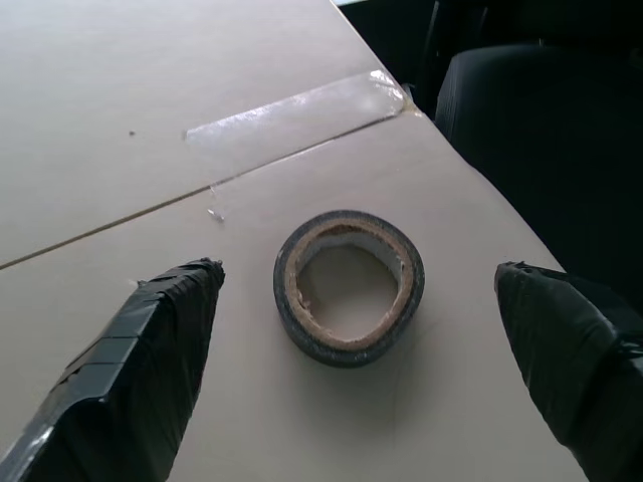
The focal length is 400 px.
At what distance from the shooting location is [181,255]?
6.55 inches

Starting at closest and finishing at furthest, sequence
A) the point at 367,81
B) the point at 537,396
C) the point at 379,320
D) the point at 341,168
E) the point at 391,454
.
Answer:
the point at 537,396 < the point at 391,454 < the point at 379,320 < the point at 341,168 < the point at 367,81

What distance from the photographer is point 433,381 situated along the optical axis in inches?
5.35

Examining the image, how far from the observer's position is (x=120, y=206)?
0.582 ft

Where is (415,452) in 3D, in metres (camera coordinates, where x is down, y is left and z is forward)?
(0.067, -0.031, 0.124)

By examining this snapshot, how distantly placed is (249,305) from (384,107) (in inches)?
4.94

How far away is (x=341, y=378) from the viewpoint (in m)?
0.14

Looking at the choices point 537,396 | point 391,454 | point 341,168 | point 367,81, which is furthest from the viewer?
point 367,81

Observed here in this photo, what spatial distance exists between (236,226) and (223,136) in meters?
0.05

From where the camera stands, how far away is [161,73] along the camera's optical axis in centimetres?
21.4

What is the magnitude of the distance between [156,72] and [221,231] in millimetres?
108

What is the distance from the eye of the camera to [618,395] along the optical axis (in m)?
0.06

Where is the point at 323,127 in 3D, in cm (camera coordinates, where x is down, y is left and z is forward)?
(-5.8, -0.4, 20.1)

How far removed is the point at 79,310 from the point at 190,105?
4.45 inches

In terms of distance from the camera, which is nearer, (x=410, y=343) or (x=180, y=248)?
(x=410, y=343)

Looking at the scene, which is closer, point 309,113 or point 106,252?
point 106,252

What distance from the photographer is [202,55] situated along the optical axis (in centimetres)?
22.1

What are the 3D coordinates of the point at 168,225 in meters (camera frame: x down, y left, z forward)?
(-0.007, 0.065, 0.174)

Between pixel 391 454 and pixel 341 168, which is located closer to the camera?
pixel 391 454

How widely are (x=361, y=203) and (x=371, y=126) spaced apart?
0.162ft

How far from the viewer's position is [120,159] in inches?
7.43

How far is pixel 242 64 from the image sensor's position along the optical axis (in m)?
0.22

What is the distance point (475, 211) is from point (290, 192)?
8.2 cm
